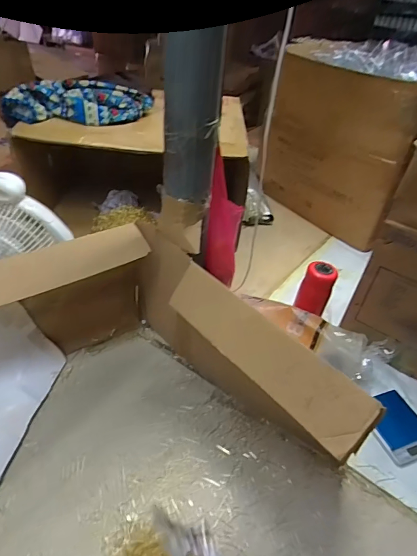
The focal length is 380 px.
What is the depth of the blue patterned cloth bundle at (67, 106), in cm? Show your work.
Edges: (0, 103), (153, 102)
Real size: about 43.2 cm
Size in the image = sqrt((153 - 0)^2 + (103 - 102)^2) = 153 px
Depth = focal length * real size / size in the image = 380 * 43.2 / 153 = 107.3 cm
